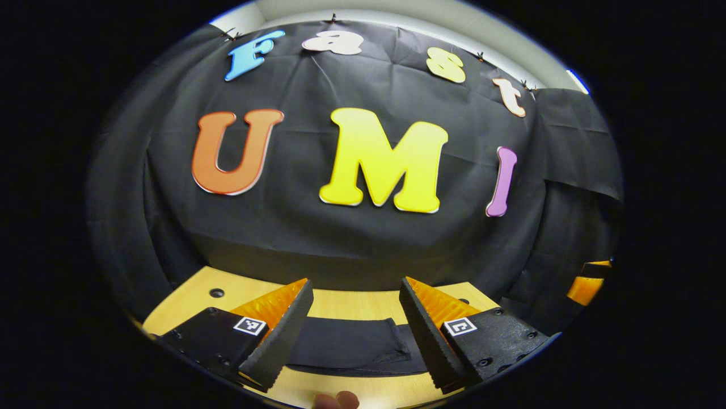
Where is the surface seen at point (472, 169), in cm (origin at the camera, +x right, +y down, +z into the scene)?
(36.4, -14.2, 50.5)

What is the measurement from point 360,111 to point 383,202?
301 mm

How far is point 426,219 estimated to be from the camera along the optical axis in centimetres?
52.0

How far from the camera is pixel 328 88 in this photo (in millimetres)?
426

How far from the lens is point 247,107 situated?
40.8cm

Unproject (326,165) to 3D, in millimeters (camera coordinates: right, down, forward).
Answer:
(-92, -130, 466)

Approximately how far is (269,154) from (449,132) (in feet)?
1.789

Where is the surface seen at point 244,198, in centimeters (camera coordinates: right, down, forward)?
(-34.1, -3.1, 45.2)

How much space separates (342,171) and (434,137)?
11.60 inches

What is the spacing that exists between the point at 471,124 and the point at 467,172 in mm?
205

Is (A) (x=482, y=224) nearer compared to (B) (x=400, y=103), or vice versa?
(B) (x=400, y=103)

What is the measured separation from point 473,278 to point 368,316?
500 millimetres

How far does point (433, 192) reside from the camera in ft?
1.651

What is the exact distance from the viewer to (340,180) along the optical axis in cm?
47.3

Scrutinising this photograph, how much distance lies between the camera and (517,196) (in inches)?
21.24

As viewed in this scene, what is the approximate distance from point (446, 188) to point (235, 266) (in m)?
0.762

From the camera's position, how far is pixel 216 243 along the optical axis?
17.72 inches

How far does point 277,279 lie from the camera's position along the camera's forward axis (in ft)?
1.715

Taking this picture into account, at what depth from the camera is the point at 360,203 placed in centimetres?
49.2
